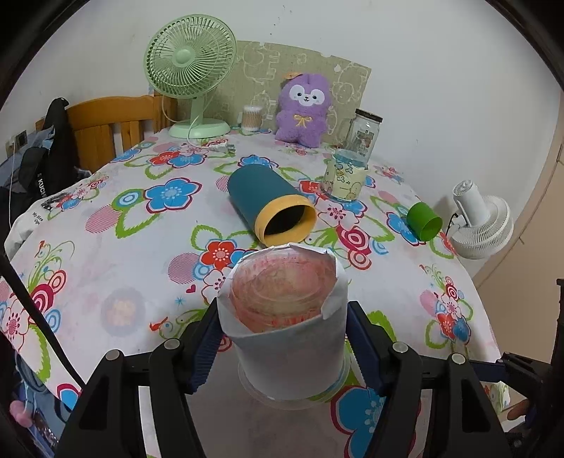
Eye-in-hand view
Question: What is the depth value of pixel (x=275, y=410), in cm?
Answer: 12 cm

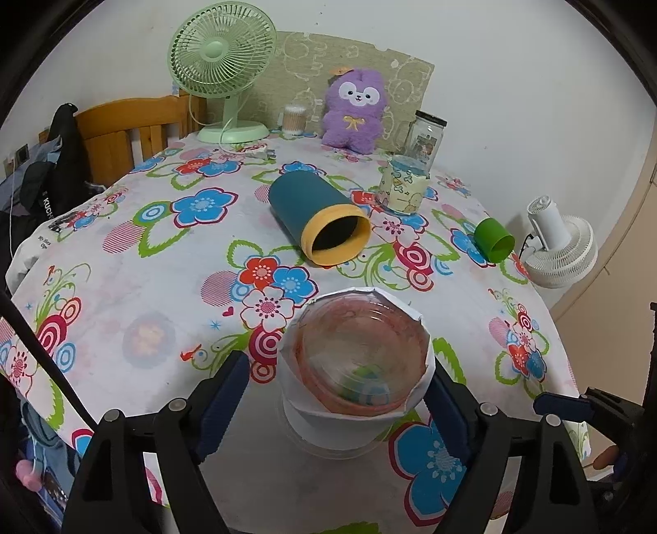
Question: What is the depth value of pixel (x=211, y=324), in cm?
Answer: 17 cm

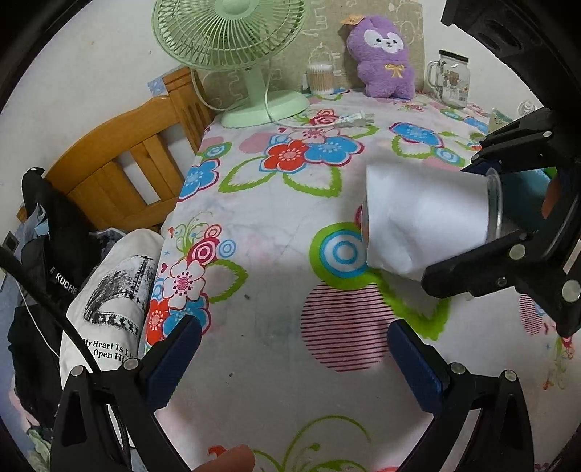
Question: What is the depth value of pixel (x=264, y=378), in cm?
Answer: 11 cm

